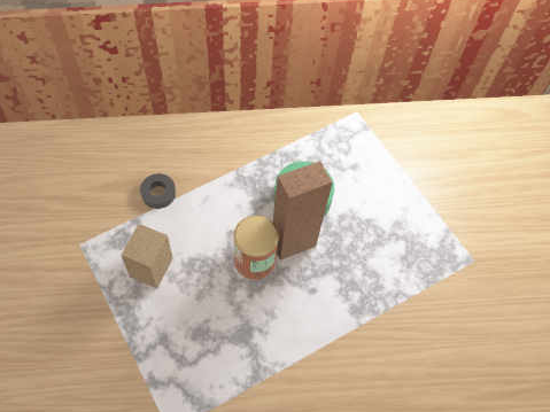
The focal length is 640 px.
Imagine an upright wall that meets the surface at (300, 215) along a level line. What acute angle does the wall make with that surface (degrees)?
0°

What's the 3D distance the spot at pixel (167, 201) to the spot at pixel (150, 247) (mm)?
153 mm

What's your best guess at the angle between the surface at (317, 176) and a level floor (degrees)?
0°

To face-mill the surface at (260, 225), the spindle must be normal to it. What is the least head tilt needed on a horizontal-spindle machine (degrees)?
90°

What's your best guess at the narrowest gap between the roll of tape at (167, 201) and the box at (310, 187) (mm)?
198 mm

